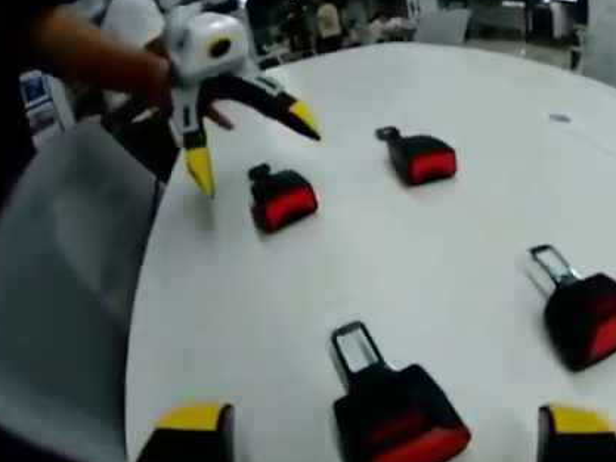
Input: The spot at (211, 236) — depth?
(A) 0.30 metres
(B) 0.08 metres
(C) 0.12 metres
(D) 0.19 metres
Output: A
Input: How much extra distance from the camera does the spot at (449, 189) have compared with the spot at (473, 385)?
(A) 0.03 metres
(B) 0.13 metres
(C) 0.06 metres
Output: B
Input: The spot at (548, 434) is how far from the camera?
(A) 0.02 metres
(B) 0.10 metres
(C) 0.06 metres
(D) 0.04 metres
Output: C
